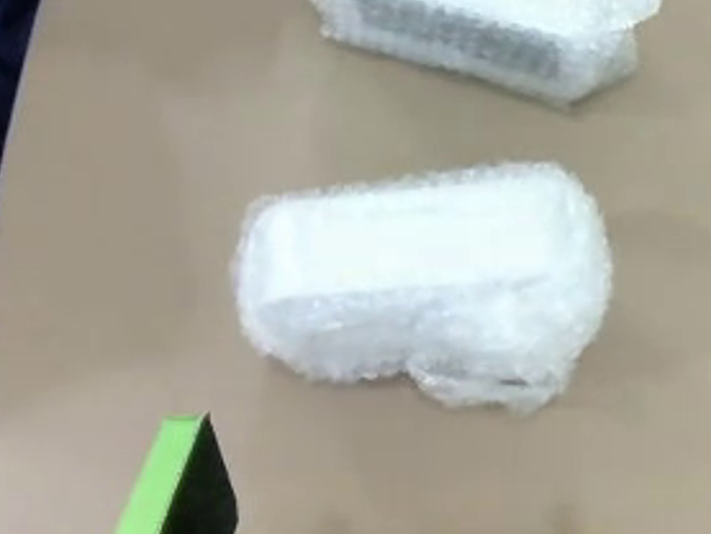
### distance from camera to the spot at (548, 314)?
Roughly 35.8 centimetres from the viewpoint.

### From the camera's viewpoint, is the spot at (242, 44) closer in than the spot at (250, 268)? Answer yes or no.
no

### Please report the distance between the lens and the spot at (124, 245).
About 49.2 centimetres.

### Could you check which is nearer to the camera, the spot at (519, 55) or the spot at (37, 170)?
I'd say the spot at (519, 55).

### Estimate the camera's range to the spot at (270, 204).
Looks like 39.8 centimetres.

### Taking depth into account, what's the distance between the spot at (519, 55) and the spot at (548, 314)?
It comes to 13.9 centimetres.

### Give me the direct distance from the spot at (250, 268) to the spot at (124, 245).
Somewhere around 13.1 centimetres.

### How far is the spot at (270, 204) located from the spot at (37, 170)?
Around 19.2 centimetres, point to point.

